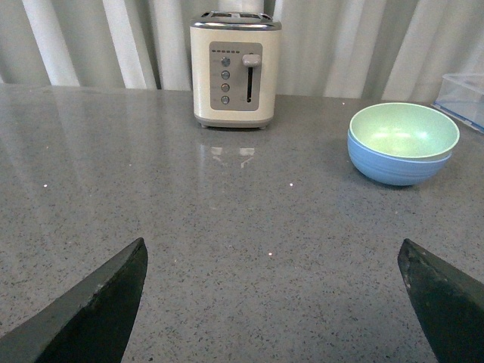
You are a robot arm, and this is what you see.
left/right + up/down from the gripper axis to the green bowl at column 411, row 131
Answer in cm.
Right 24.5 cm; down 8.5 cm

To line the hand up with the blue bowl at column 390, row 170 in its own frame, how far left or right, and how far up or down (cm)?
Right 18.6 cm; down 10.9 cm

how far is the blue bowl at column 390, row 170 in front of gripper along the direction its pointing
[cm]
27.1 cm

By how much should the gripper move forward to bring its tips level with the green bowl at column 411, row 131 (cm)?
35.1 cm

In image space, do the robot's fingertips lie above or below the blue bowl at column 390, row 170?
Below

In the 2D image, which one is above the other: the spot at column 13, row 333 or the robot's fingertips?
The robot's fingertips

